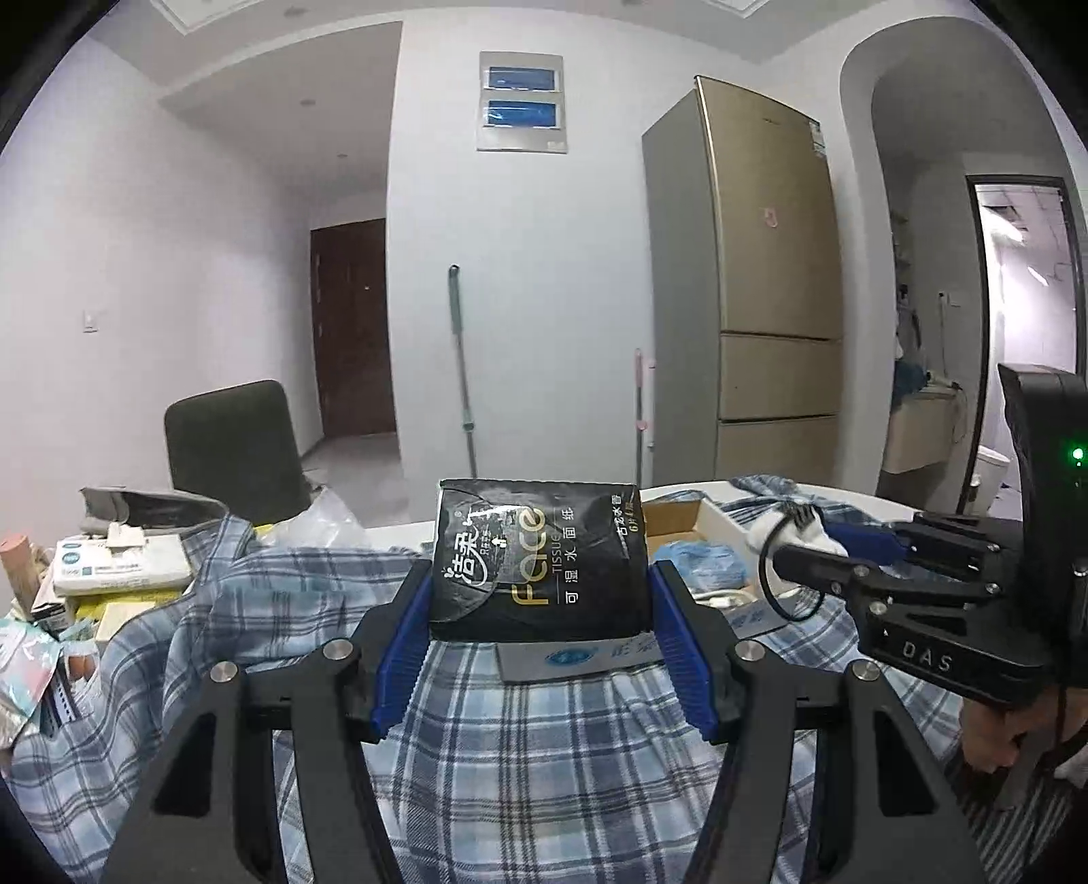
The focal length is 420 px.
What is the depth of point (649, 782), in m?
0.173
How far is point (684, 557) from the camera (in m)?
0.319
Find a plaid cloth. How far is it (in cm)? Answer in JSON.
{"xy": [579, 780], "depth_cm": 18.1}
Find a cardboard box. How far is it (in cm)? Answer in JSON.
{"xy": [670, 520], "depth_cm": 44.5}
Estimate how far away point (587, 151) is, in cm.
124.2
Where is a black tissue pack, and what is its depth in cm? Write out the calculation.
Location: (530, 559)
Edges: (434, 558), (646, 566)
Span in pixels = sqrt((646 - 434)^2 + (566 - 558)^2) = 212 px
True span: about 6.0 cm
Distance = focal length * true span / span in pixels = 420 * 6.0 / 212 = 11.9 cm
